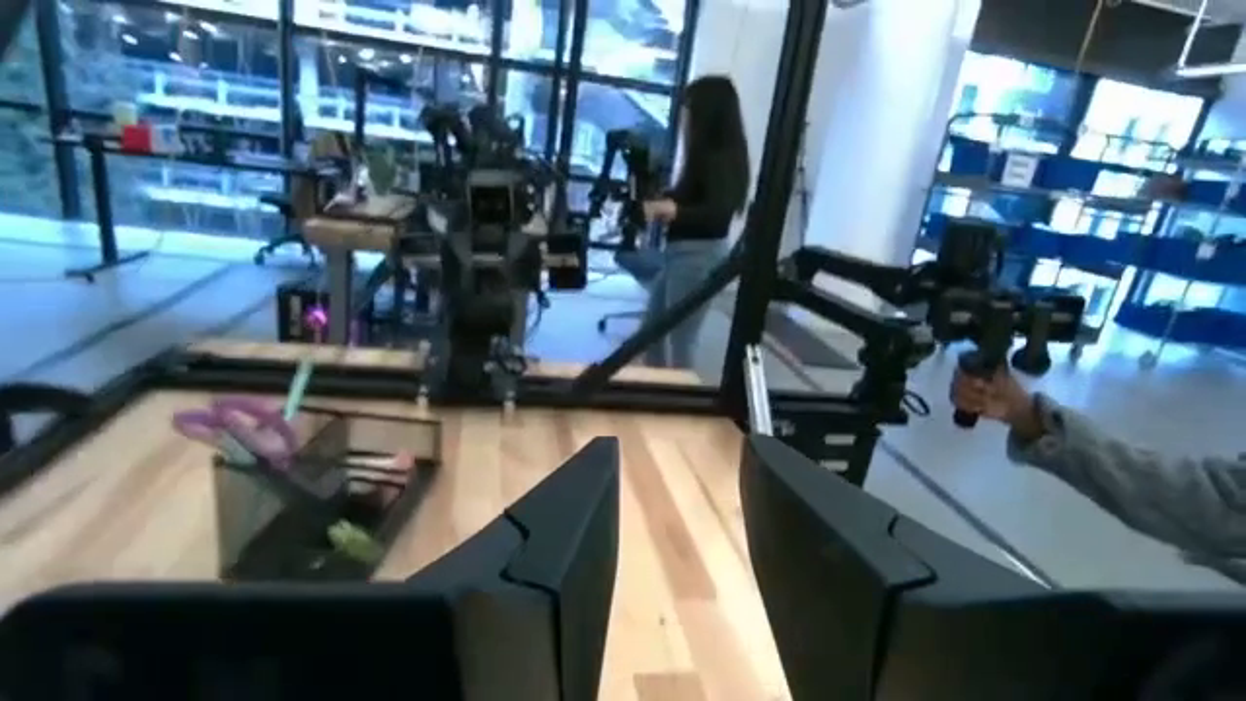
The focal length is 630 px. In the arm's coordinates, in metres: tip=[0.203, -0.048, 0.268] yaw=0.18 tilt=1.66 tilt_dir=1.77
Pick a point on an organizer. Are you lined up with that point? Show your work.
Organizer: at (283, 505)
Spot straight below the gripper: below the picture
Error right in the picture ≈ -0.224 m
Error up in the picture ≈ 0.297 m
Picture right, in the arm's axes = (cos(yaw), sin(yaw)) = (cos(0.18), sin(0.18)) = (0.984, 0.179)
Picture up, in the arm's axes = (-sin(yaw), cos(yaw)) = (-0.179, 0.984)
Move = error right · picture right + error up · picture up = -0.224 · (0.984, 0.179) + 0.297 · (-0.179, 0.984) = (-0.274, 0.252) m
Target = tip + move = (0.203, -0.048) + (-0.274, 0.252) = (-0.071, 0.204) m
Distance to move = √((-0.274)² + 0.252²) = 0.372 m
Lined up (within 0.02 m)? 0.372 ≥ 0.02, so no
